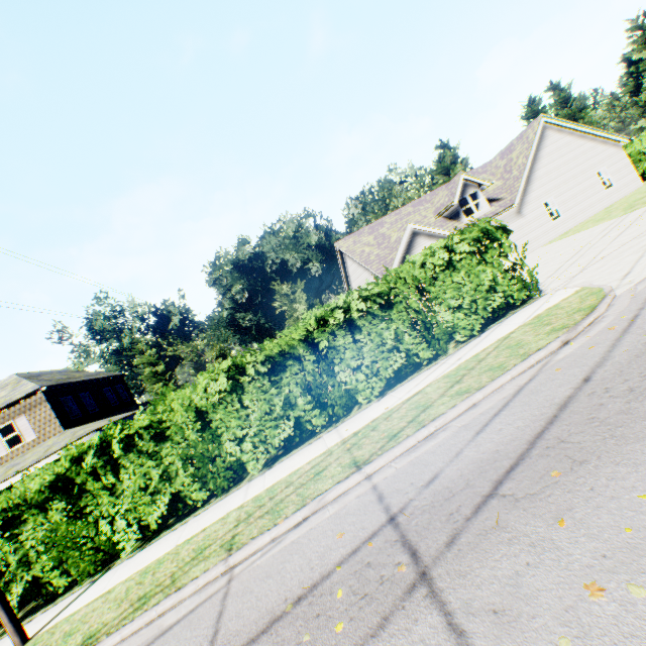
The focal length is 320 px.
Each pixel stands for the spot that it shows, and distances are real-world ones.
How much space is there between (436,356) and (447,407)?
4391mm

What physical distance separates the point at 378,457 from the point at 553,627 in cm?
373

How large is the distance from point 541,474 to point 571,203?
26.0 metres

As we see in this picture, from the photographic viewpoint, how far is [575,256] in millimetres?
13359

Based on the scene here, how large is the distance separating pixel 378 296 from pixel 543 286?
21.9ft

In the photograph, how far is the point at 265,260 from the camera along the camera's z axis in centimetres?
6069

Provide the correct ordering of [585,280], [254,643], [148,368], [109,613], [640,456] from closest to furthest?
[640,456]
[254,643]
[109,613]
[585,280]
[148,368]

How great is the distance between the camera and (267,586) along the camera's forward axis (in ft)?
14.6

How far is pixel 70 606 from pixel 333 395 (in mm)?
7626

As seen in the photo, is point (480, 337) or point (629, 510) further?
point (480, 337)

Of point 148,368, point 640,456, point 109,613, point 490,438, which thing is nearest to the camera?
point 640,456

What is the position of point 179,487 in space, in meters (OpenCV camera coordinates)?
(-3.79, 4.32, 8.50)

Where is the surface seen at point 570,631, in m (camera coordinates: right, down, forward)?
(1.75, 2.18, 2.28)

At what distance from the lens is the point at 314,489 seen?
6207mm

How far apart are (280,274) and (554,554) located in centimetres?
6066

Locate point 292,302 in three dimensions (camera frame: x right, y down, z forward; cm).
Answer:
(-314, -211, 3294)

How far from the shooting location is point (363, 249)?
76.3 feet

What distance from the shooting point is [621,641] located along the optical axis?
2.10 m

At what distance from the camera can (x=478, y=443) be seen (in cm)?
495

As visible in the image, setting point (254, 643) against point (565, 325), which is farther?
point (565, 325)

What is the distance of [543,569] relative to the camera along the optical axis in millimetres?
2756

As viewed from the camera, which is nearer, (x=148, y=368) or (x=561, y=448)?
(x=561, y=448)

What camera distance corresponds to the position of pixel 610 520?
2840mm
